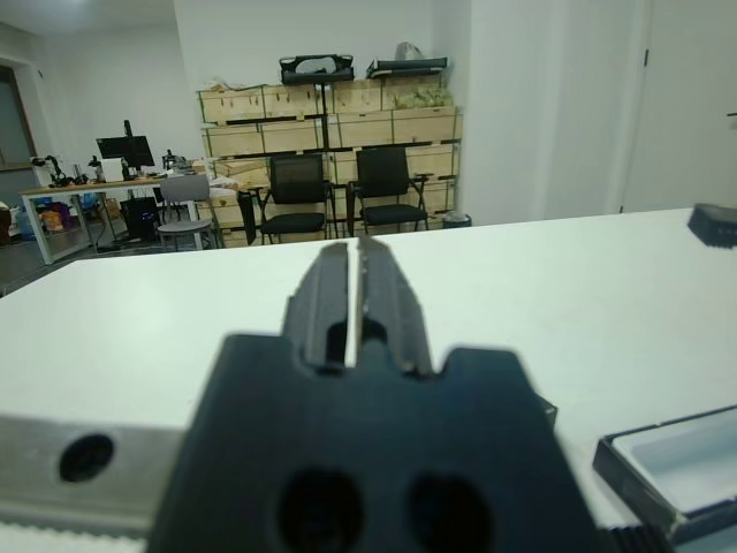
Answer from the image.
- point (511, 114) depth (from camera): 2.47m
- line length point (350, 112) to point (569, 194): 1.82m
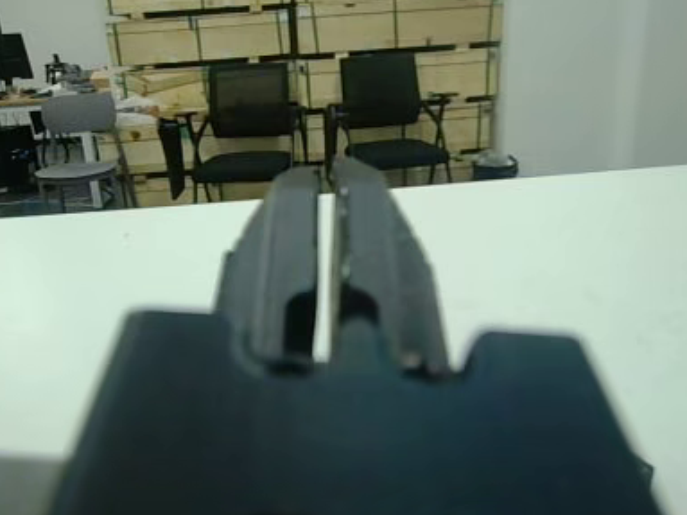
- point (182, 52) depth (from camera): 2.87m
- line length point (370, 76) to point (329, 96): 0.32m
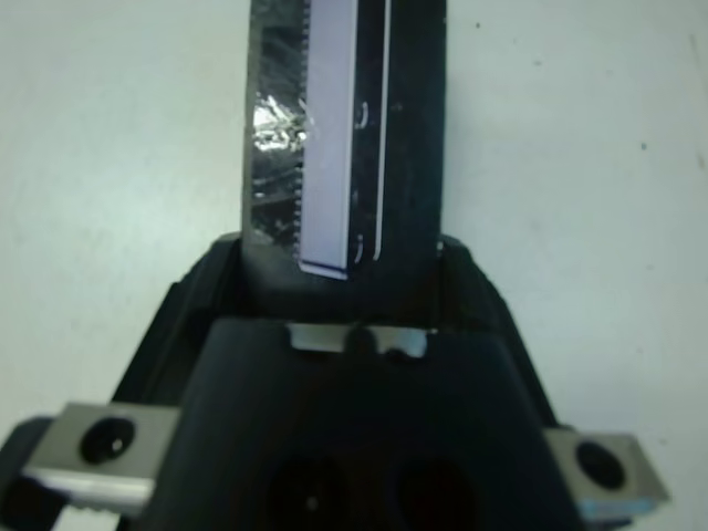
- point (500, 86) depth (from camera): 0.14m
- line length point (603, 479) to point (591, 49): 0.19m
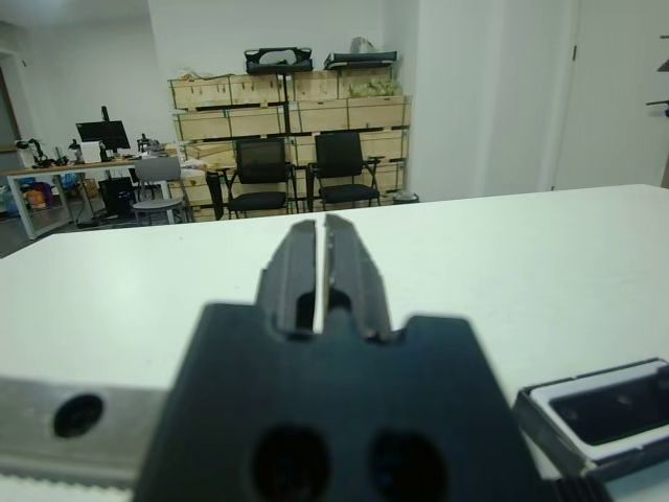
- point (332, 60) depth (from camera): 2.69m
- line length point (381, 142) to point (314, 113): 0.69m
